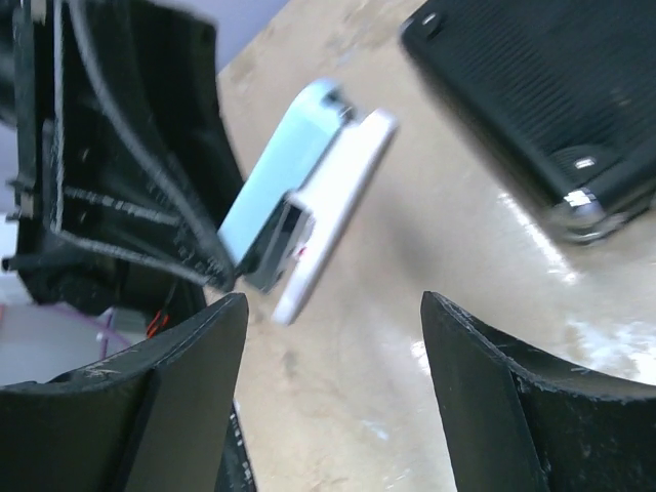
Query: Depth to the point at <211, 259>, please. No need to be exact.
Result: 0.17 m
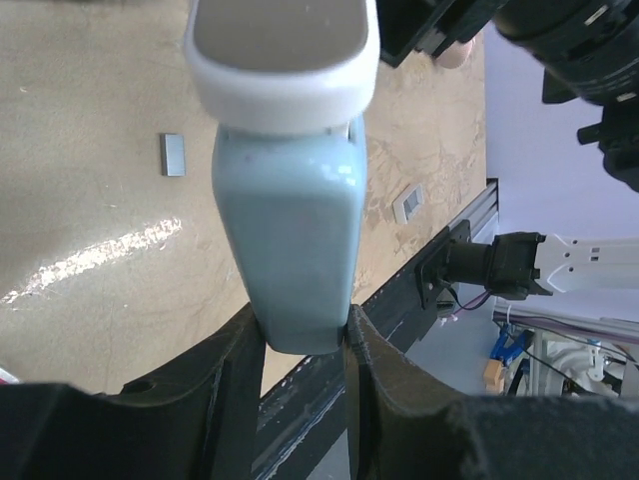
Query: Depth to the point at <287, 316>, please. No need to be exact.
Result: 0.11 m
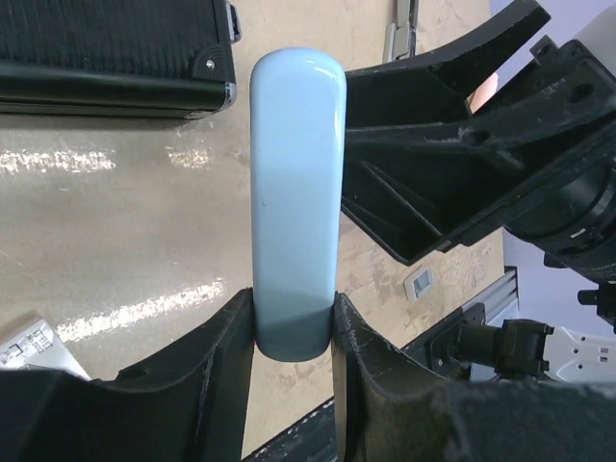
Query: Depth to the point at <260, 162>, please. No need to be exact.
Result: 0.11 m
